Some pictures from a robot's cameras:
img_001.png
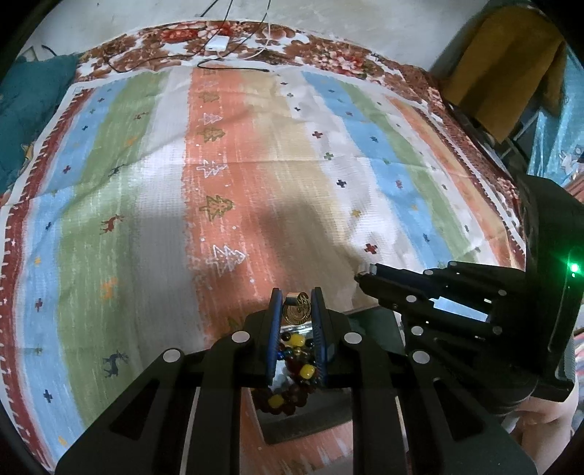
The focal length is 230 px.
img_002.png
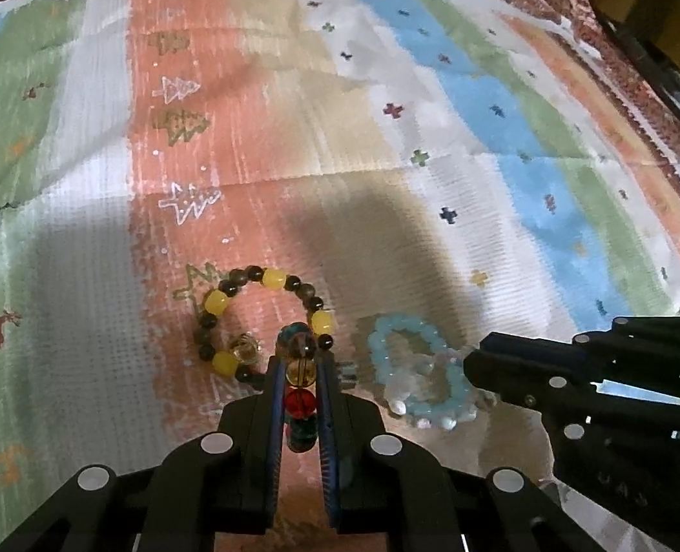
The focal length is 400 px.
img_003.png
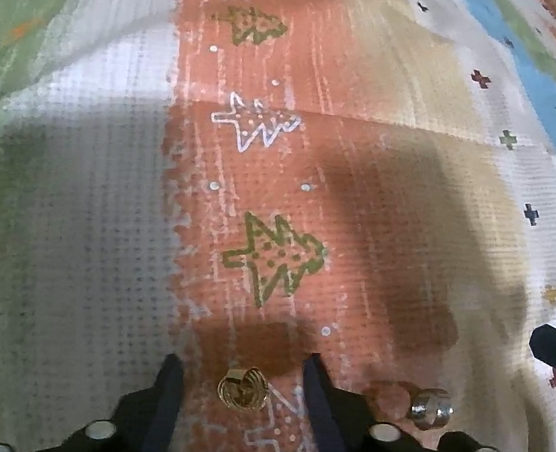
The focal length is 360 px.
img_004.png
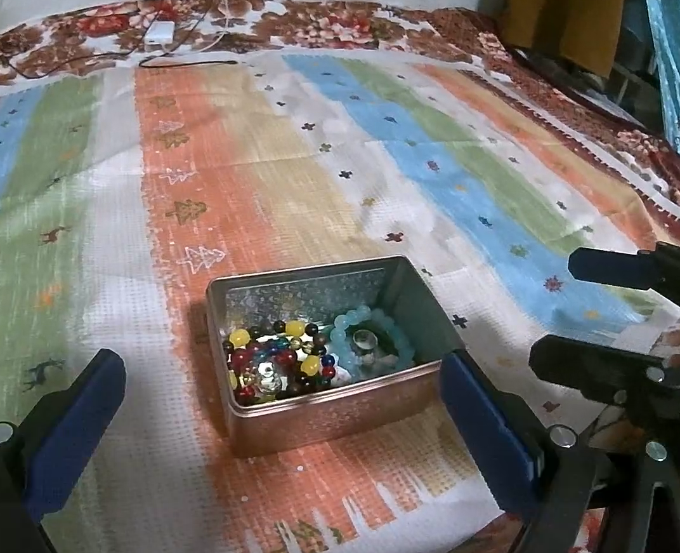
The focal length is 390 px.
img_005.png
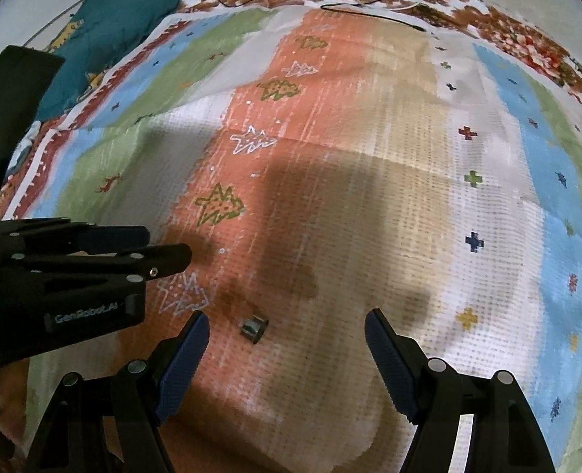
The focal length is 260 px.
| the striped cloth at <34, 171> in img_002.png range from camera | 22 cm |
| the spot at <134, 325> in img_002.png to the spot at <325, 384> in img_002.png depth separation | 10 cm |
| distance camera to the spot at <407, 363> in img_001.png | 7 cm |
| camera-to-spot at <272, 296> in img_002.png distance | 24 cm |
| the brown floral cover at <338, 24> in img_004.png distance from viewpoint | 91 cm |
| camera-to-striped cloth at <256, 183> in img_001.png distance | 29 cm |
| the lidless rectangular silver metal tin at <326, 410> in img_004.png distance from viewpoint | 20 cm |
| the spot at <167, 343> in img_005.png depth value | 8 cm |
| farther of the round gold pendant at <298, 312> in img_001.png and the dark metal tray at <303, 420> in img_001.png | the dark metal tray |
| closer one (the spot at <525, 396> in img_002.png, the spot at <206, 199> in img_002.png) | the spot at <525, 396> in img_002.png |
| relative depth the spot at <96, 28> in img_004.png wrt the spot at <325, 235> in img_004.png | 30 cm |
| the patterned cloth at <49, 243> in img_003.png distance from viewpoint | 12 cm |
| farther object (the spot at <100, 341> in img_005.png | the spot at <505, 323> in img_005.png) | the spot at <100, 341> in img_005.png |
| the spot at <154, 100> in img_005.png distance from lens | 27 cm |
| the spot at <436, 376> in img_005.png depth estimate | 6 cm |
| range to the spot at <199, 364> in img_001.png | 7 cm |
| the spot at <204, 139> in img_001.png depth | 29 cm |
